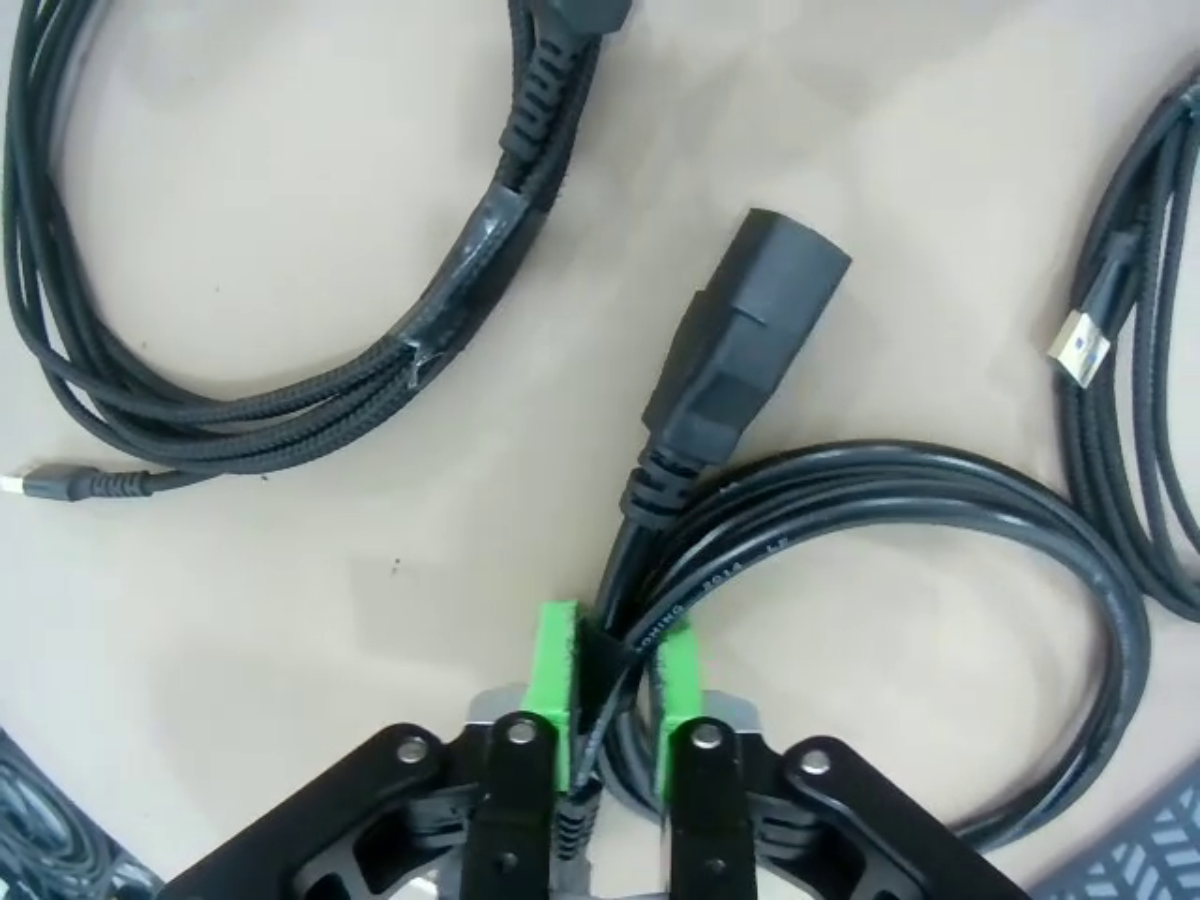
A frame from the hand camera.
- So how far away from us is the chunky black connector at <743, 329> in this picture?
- 10.5 cm.
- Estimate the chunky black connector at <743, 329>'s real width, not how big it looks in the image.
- 1.9 cm.
